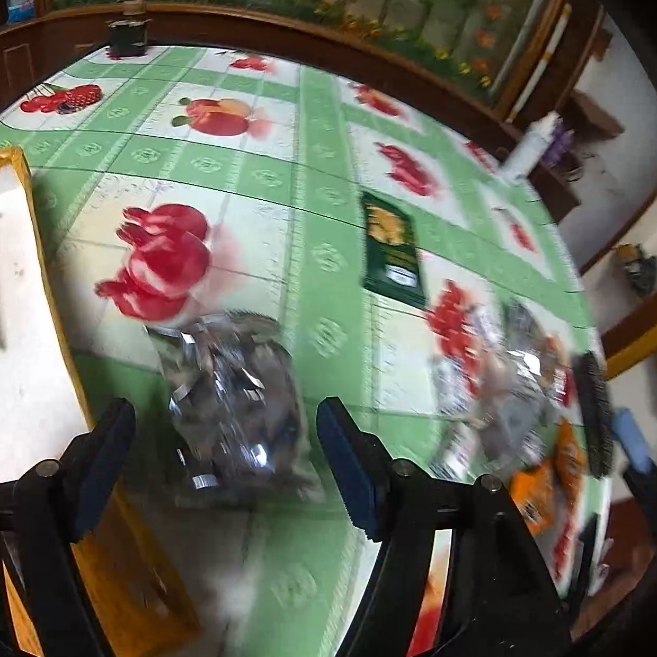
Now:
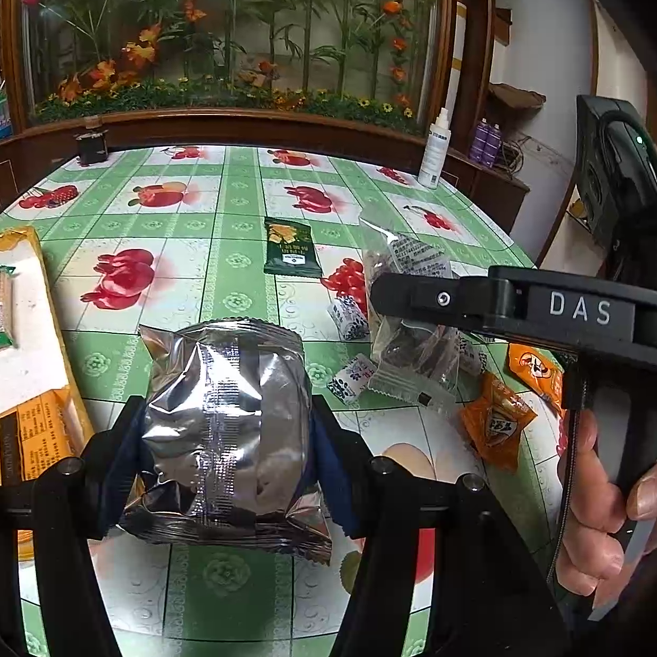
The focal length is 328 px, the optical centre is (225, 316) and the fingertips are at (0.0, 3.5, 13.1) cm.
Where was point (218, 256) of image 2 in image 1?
[303, 243]
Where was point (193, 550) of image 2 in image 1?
out of view
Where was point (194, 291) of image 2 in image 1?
[269, 305]
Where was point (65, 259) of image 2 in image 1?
[74, 207]
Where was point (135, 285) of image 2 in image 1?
[181, 278]
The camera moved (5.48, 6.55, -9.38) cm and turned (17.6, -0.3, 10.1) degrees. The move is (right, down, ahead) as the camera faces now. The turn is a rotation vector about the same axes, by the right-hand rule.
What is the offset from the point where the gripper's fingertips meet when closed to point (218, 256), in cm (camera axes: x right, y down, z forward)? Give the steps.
Same point in image 1: (303, 243)
Lens distortion: small
Corrected for the turn = (303, 243) rotated by (-17.6, 0.3, -10.1) degrees = (298, 332)
Disparity in x = 298 − 218 = 80 px
Pixels from centre = 298 − 225 = 73 px
Depth = (focal length × move right − pixels from centre × move ahead) ÷ disparity = (328 × 5.48 − 73 × (-9.38)) ÷ 80 = (1797.44 − (-684.74)) ÷ 80 = 2482.18 ÷ 80 = 31.0 cm
Right of the camera = (x − centre x) × depth ÷ focal length = (218 − 225) × 31.0 ÷ 328 = -0.7 cm
Down from the camera = (y − centre y) × depth ÷ focal length = (256 − 316) × 31.0 ÷ 328 = -5.7 cm
Offset = (right, down, depth) − fingertips = (-0.7, -5.7, 31.0) − (0.0, 3.5, 13.1) = (-0.7, -9.2, 17.9) cm
Between the fingers? no
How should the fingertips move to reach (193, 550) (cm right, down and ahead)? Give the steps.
Same point in image 1: out of view, so can't triangulate
Depth ≈ 13.1 cm
Right of the camera ≈ -1.6 cm
Down from the camera ≈ 11.5 cm
Offset = (right, down, depth) − fingertips = (-1.6, 11.5, 13.1) − (0.0, 3.5, 13.1) = (-1.6, 8.0, 0.0) cm
Between the fingers? no
